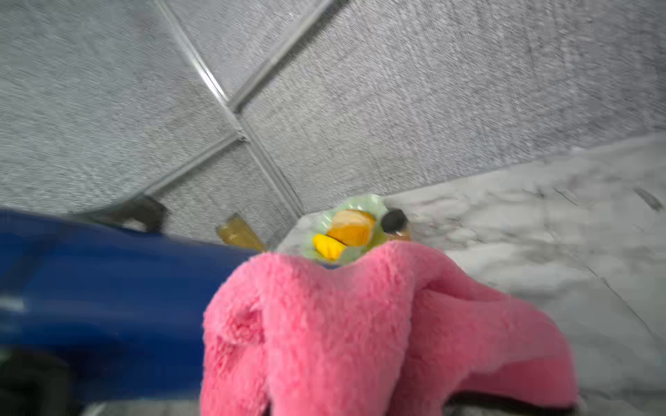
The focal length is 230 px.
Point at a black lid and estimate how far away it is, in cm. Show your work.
Pixel: (394, 220)
Endpoints: (382, 226), (405, 215)
Span in pixels = sqrt((405 - 382)^2 + (226 - 215)^2) = 25 px
Real span ≈ 4.0 cm
Depth = focal length * real span / span in pixels = 230 * 4.0 / 25 = 36.8 cm
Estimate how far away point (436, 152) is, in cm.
57.0
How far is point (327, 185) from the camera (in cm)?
86.2
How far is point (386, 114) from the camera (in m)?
0.59
